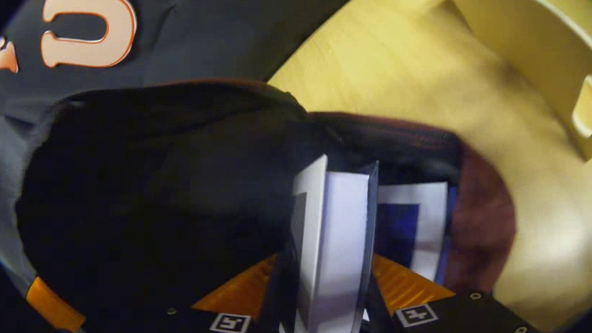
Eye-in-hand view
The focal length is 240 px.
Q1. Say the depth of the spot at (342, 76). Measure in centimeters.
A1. 31.4 centimeters

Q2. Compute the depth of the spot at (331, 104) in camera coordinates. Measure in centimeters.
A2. 32.2 centimeters

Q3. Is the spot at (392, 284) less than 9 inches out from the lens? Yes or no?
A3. Yes

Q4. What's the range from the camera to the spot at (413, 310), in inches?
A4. 2.4 inches

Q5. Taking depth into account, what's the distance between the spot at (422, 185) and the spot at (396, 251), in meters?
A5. 0.069 meters

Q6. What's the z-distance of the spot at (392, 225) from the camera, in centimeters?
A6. 18.9 centimeters

